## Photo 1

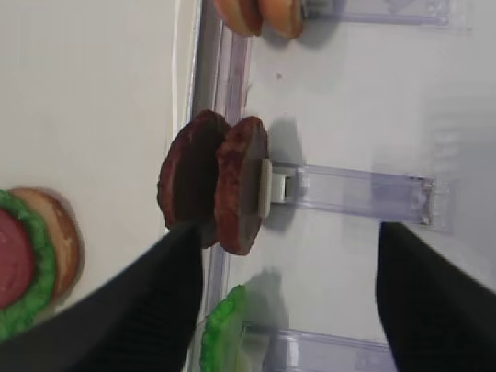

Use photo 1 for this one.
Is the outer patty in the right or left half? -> left
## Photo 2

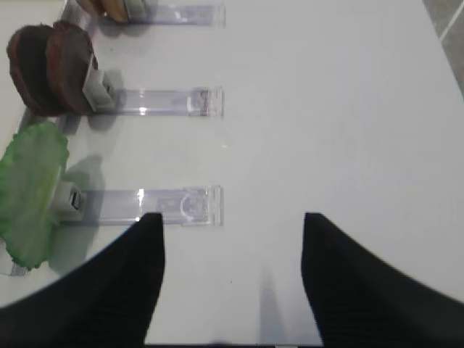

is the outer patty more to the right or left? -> left
